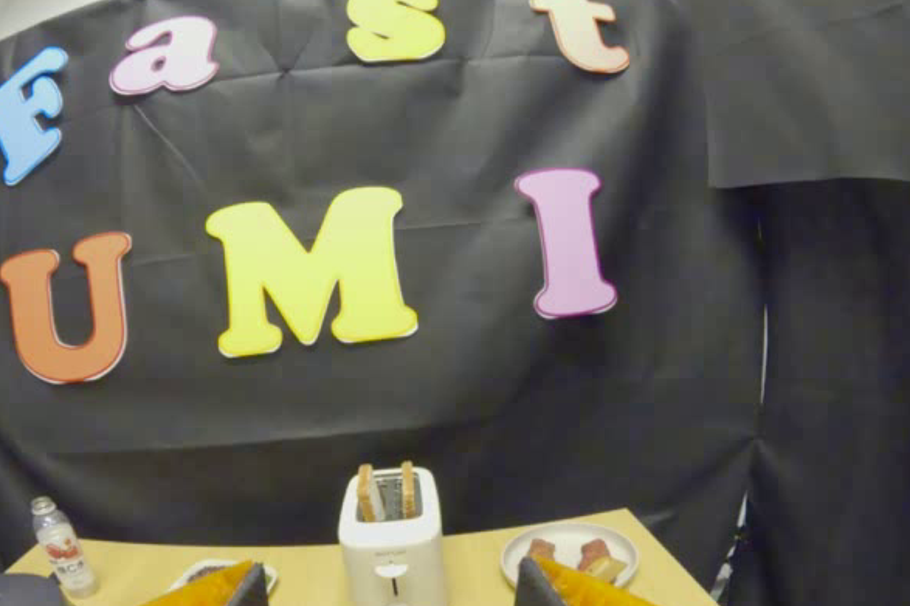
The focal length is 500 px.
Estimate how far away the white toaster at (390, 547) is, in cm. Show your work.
Physical size ~ 11.6 cm
Edge pixels: (343, 552), (441, 543)
Size in pixels = sqrt((441 - 343)**2 + (552 - 543)**2) = 98 px
Distance = focal length * physical size / size in pixels = 500 * 11.6 / 98 = 59.2 cm
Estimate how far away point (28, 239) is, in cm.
78.2
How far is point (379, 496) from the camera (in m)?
0.683
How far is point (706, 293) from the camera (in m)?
0.885
